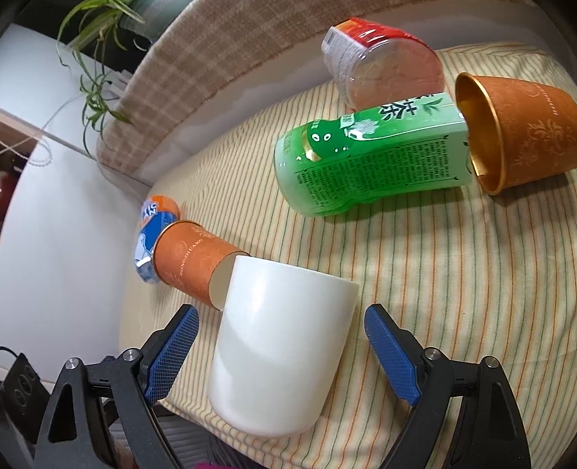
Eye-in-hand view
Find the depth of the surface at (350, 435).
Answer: 102 millimeters
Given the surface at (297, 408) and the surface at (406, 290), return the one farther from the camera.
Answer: the surface at (406, 290)
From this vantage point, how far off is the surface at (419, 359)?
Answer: 66 millimeters
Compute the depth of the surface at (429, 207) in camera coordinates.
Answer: 129 millimeters
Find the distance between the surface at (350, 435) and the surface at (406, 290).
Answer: 101 millimeters
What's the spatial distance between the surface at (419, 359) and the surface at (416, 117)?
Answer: 109 millimeters
